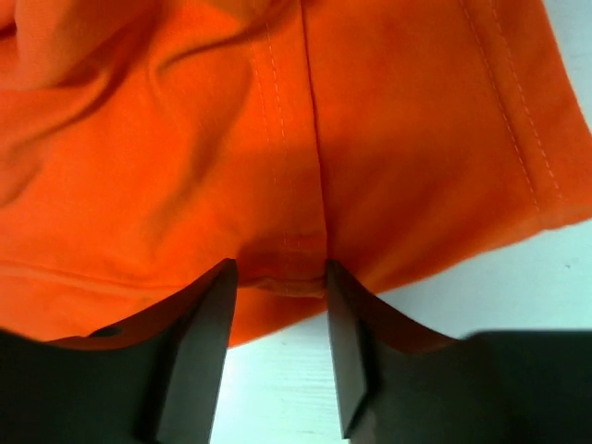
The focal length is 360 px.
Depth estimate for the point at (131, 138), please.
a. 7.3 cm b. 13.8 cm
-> b
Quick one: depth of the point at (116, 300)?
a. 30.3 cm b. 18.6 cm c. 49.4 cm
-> b
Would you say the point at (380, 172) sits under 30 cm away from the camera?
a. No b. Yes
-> b
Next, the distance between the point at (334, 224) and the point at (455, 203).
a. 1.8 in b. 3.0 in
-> a
